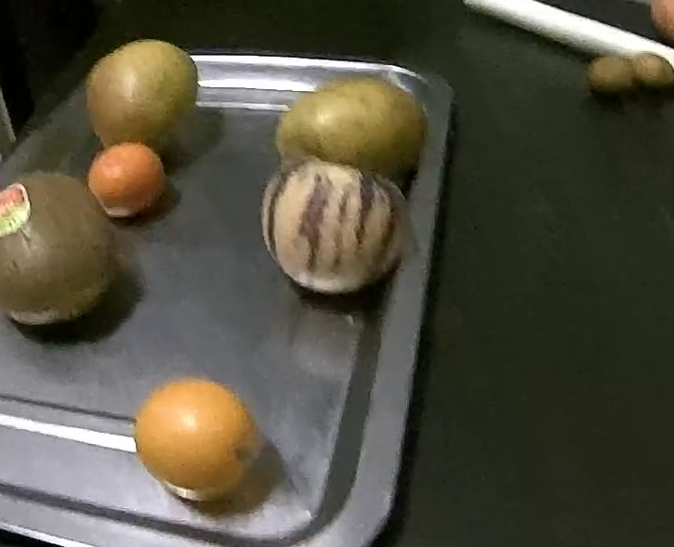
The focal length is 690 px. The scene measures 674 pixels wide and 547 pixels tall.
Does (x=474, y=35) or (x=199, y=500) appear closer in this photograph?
(x=199, y=500)

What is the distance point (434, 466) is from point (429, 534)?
2.5 centimetres

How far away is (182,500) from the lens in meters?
0.201

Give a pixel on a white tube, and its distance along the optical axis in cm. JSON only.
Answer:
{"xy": [585, 36], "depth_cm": 44.4}

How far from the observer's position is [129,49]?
0.322 m

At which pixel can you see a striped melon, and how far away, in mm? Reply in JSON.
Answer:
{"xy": [336, 224], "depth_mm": 236}

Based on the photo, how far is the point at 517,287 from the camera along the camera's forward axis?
275 mm

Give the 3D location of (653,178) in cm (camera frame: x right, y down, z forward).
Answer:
(16.5, -5.6, 34.1)

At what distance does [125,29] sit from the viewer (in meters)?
0.487

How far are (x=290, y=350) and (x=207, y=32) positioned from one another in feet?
1.012

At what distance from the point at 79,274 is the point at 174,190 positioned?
9.4 centimetres

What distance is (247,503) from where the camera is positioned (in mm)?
200

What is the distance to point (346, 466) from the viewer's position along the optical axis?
206 millimetres

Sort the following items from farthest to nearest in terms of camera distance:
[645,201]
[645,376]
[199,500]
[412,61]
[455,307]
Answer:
[412,61], [645,201], [455,307], [645,376], [199,500]

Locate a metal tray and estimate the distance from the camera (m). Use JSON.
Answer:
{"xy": [371, 491], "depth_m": 0.187}

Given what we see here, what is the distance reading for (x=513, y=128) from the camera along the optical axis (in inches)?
14.55

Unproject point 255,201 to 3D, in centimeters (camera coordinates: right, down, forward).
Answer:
(-3.7, -3.3, 31.5)

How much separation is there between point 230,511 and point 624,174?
26.4cm

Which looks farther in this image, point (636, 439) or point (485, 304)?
point (485, 304)

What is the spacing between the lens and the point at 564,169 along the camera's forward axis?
0.342 m

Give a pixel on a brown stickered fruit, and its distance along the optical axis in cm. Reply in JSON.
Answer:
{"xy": [41, 259], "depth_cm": 23.3}
